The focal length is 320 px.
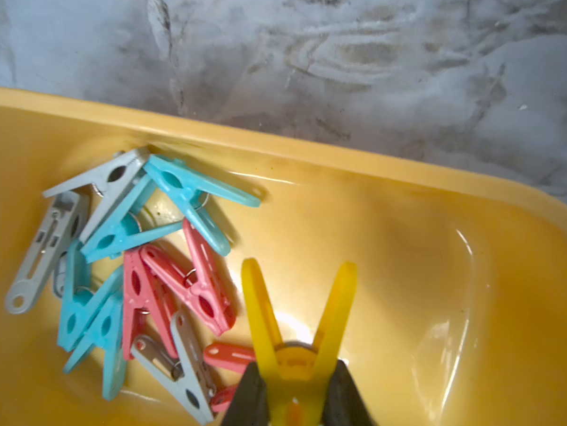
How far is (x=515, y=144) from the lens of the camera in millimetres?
140

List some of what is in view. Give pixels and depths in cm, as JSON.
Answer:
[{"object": "box", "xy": [512, 307], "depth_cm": 12.9}]

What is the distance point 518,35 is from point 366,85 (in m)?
0.068

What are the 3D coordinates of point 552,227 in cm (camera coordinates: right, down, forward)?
(7.7, 0.4, 8.8)

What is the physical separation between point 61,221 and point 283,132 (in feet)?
0.382

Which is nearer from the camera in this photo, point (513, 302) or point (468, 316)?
point (513, 302)

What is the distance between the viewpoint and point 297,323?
16.7 centimetres

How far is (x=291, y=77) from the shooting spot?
5.93 inches

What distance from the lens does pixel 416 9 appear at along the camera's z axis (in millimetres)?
137

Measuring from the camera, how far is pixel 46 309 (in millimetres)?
176

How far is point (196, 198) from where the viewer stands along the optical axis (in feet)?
0.512

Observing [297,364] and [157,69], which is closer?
[297,364]

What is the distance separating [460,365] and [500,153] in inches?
3.84

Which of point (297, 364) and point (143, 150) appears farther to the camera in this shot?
point (143, 150)

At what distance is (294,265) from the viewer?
16.2 centimetres

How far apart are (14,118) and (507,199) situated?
163 mm

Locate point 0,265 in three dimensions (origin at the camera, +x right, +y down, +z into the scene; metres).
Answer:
(-0.131, 0.022, 0.155)

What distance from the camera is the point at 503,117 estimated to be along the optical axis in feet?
0.455
